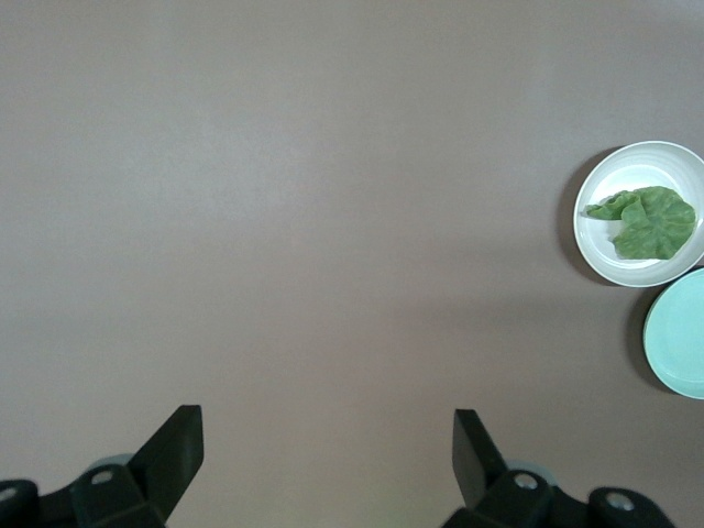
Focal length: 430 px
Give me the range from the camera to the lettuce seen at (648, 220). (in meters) ~0.584 meters
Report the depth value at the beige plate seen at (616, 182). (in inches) ~23.2 inches
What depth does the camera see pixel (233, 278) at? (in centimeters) ~62.5 centimeters
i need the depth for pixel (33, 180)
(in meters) ~0.607 meters
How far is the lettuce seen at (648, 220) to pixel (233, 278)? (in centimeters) ~59.0 centimeters
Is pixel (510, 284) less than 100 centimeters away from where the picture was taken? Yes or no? Yes
